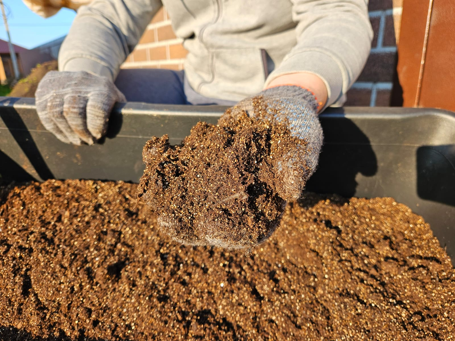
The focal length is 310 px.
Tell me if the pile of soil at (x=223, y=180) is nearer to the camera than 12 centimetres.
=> nope
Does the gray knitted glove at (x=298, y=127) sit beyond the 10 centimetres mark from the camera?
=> yep
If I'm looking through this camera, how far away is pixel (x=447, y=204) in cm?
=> approximately 32.2 centimetres
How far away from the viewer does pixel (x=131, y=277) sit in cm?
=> approximately 31.8 centimetres
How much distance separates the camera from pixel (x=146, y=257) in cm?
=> approximately 33.4 centimetres
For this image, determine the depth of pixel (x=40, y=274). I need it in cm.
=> approximately 32.0 centimetres
